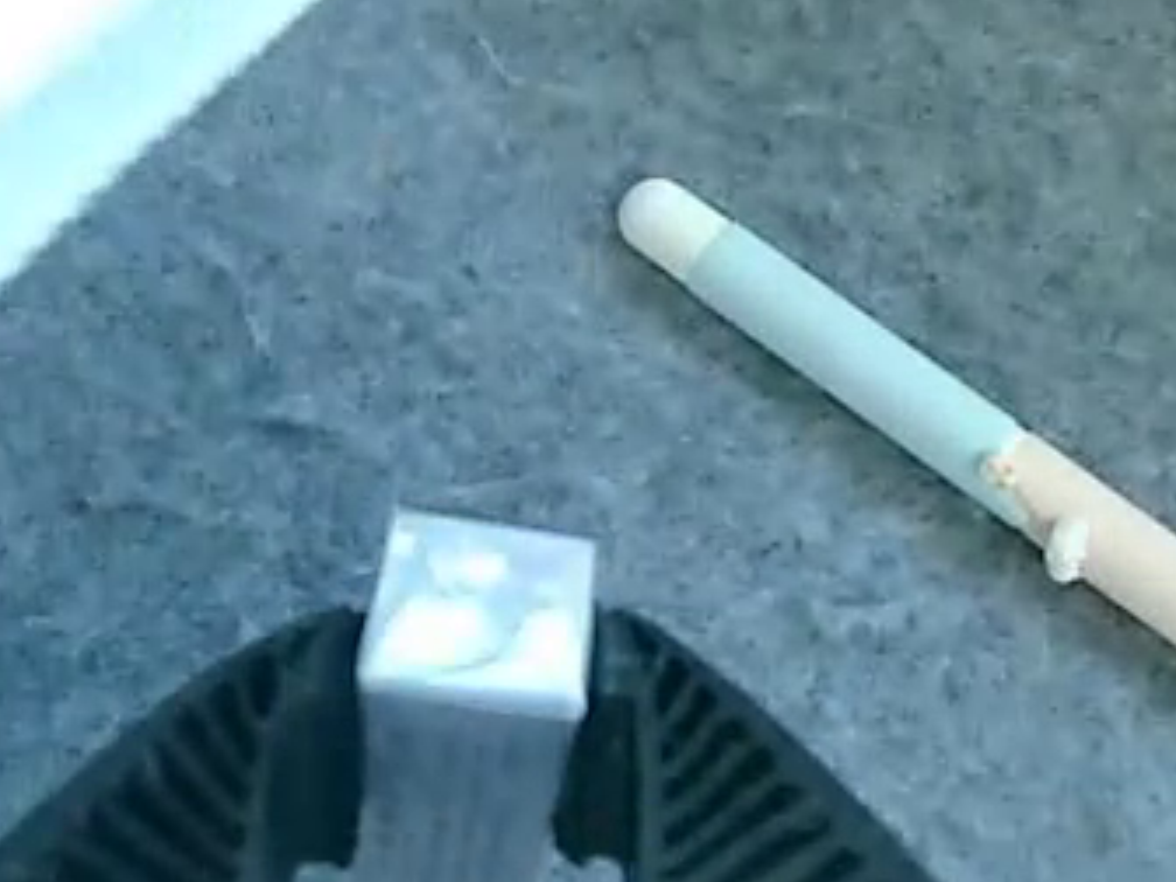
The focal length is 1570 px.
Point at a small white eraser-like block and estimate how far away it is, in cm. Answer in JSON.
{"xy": [484, 610], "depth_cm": 12.3}
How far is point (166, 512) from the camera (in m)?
0.211
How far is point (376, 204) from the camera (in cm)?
23.5
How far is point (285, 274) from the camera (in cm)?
22.8
